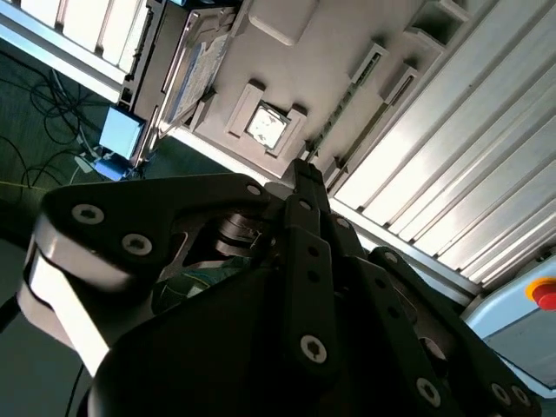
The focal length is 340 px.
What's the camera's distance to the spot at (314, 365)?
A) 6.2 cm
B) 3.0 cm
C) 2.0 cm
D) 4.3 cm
A

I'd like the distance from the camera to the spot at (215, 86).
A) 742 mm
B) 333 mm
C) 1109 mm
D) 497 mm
B

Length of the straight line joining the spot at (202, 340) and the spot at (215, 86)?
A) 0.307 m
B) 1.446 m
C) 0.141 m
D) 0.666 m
A

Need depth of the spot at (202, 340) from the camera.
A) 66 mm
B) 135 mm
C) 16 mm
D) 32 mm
A

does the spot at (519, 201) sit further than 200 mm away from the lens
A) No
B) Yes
B

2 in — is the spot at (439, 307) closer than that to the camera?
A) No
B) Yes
A

